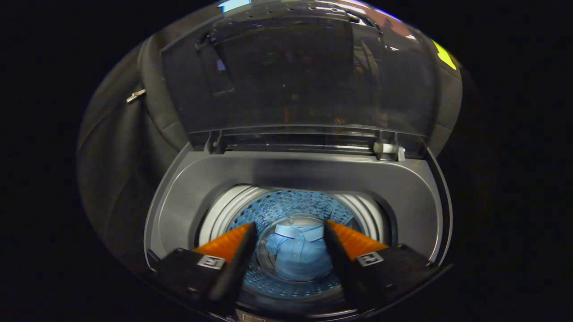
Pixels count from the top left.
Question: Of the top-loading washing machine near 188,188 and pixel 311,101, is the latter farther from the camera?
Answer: No.

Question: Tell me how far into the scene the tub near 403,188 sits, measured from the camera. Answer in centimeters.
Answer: 14.3

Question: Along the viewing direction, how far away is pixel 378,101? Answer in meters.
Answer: 0.123

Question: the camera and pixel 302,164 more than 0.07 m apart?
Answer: Yes.

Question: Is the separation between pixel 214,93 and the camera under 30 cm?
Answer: Yes.

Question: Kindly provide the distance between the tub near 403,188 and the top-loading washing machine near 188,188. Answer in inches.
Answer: 12.1

